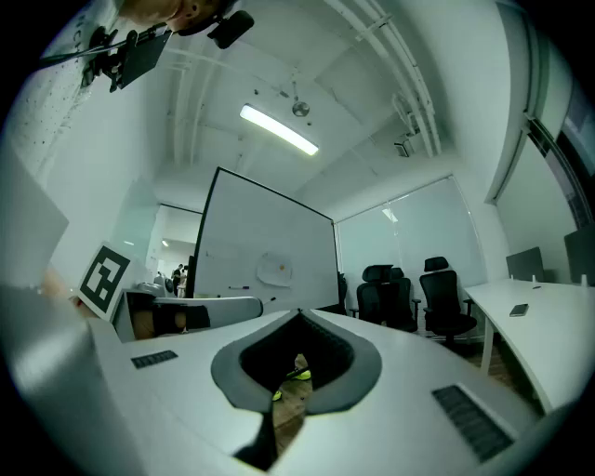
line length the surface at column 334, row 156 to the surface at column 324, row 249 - 2.81 metres.
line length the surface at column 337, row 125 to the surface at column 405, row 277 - 3.06 metres.
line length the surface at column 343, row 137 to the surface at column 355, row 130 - 0.29 metres.
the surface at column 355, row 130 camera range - 2.36 metres.
